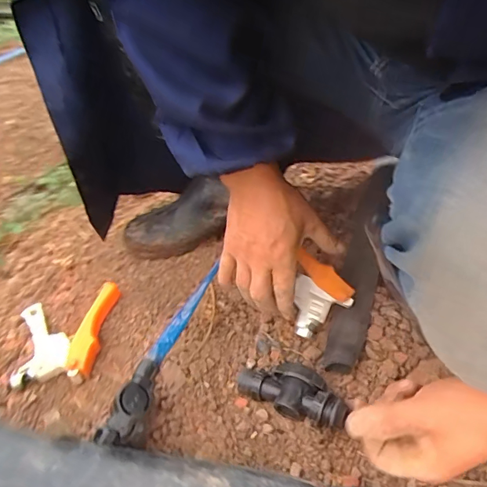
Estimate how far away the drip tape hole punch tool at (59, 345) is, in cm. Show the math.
Edges: (11, 387), (116, 285)
Physical size across the view: about 18.1 cm
Size in the image = sqrt((116 - 11)^2 + (387 - 285)^2) = 146 px
Focal length: about 430 px
Distance from the camera = focal length * physical size / size in the image = 430 * 18.1 / 146 = 53.3 cm
